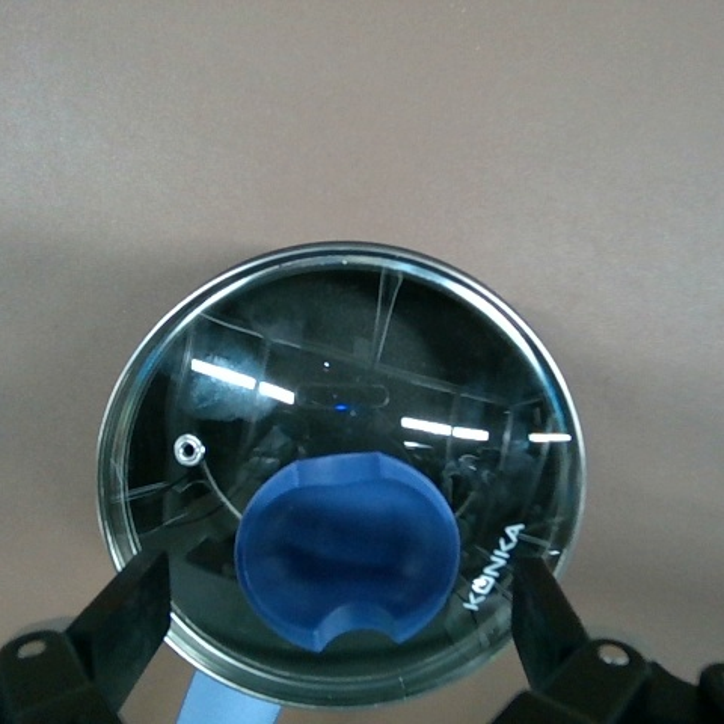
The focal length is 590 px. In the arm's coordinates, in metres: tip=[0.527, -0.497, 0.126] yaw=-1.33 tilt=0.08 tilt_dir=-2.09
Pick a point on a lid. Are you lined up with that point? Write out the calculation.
Lid: at (341, 438)
Going straight down, the gripper lands at: (342, 587)
Gap right in the picture ≈ 0.001 m
Gap up in the picture ≈ 0.028 m
Picture right, in the arm's axes = (cos(yaw), sin(yaw)) = (cos(-1.33), sin(-1.33)) = (0.238, -0.971)
Picture up, in the arm's axes = (-sin(yaw), cos(yaw)) = (0.971, 0.238)
Move = gap right × picture right + gap up × picture up = 0.001 × (0.238, -0.971) + 0.028 × (0.971, 0.238) = (0.027, 0.006) m
Target = tip + move = (0.527, -0.497) + (0.027, 0.006) = (0.554, -0.491) m
Distance to move = √(0.027² + 0.006²) = 0.028 m
Lined up (within 0.02 m)? 0.028 ≥ 0.02, so no
